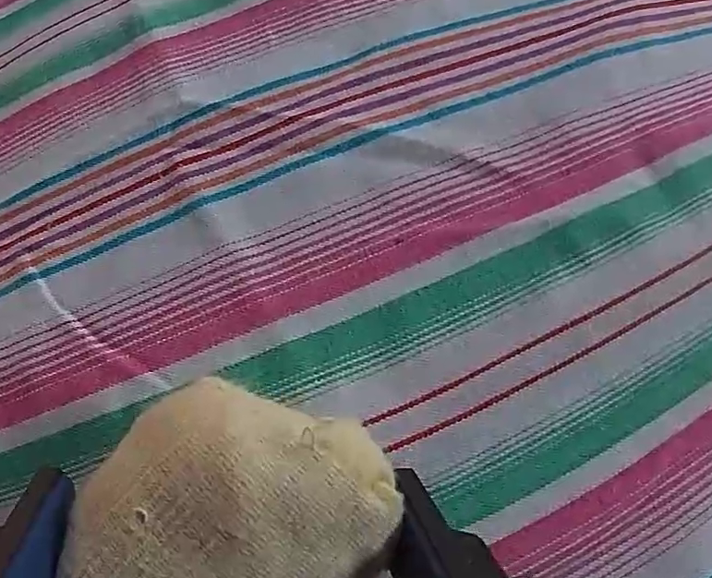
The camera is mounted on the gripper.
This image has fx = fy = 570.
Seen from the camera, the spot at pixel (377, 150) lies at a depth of 15.7 cm.
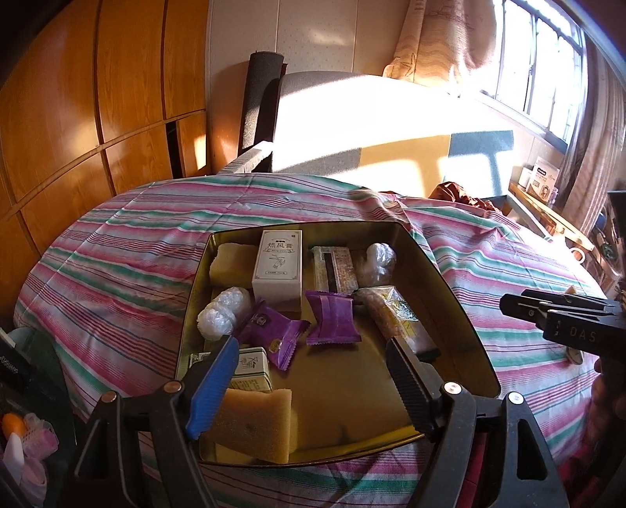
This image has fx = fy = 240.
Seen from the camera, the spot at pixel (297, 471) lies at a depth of 14.9 cm.
